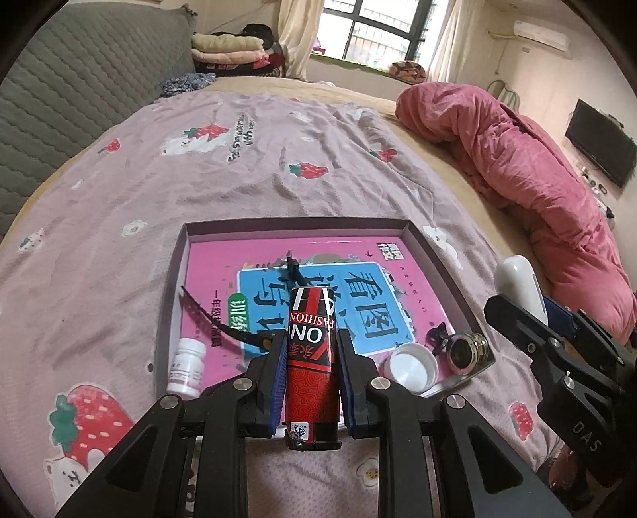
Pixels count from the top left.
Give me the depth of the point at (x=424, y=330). Around 244 mm
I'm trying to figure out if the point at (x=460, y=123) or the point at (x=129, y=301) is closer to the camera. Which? The point at (x=129, y=301)
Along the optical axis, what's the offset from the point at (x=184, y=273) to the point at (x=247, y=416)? Around -169 mm
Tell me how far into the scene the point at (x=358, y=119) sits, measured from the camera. Around 662 mm
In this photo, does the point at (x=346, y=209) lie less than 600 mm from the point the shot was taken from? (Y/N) Y
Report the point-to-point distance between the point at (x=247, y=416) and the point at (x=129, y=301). Around 214 mm
